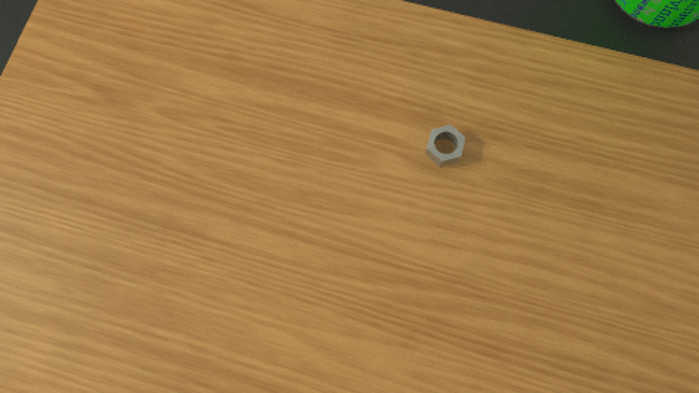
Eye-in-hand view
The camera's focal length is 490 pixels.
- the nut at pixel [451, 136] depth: 8.9 inches
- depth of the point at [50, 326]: 8.7 inches
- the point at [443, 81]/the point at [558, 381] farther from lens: the point at [443, 81]
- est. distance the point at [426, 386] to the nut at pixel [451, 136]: 4.4 inches
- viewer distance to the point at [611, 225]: 8.5 inches
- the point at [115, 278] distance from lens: 8.8 inches
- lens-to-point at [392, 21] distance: 9.9 inches
